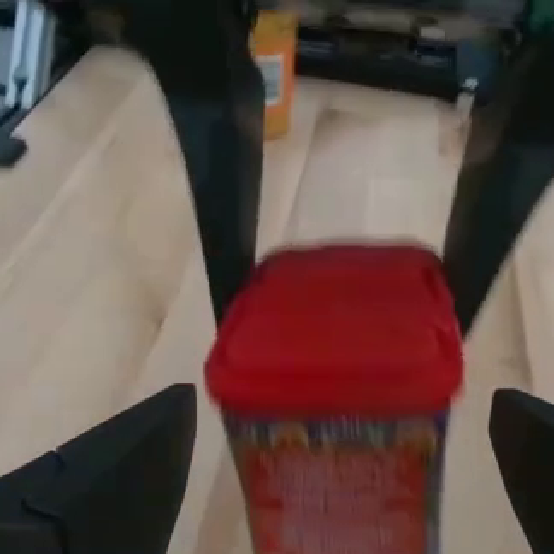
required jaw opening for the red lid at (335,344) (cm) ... 4
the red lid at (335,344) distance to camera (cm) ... 10
